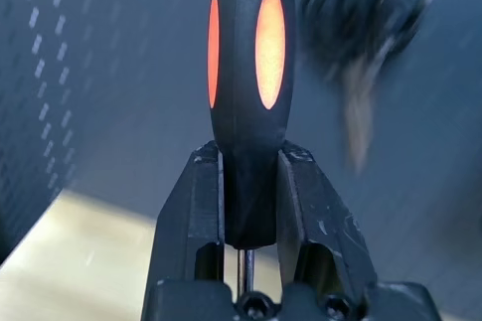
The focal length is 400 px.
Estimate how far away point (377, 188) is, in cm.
33.2
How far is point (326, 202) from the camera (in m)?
0.093
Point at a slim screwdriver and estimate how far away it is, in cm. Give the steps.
Location: (245, 83)
Endpoints: (212, 116), (287, 116)
Span in pixels = 287 - 212 = 75 px
Real span ≈ 2.2 cm
Distance = focal length · real span / span in pixels = 400 · 2.2 / 75 = 11.7 cm
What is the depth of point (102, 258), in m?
0.391
